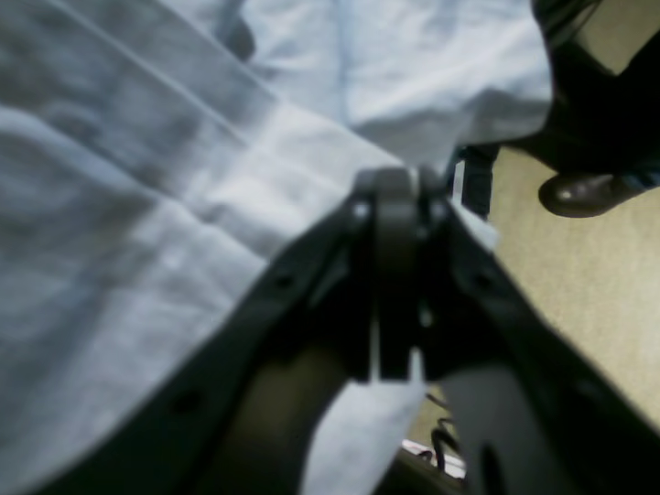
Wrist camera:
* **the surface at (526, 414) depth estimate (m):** 0.061
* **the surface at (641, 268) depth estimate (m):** 1.237
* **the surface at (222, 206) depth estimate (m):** 0.159
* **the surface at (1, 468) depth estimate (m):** 0.143
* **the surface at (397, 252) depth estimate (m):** 0.094
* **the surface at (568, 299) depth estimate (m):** 1.192
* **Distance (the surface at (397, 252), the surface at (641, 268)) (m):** 1.410
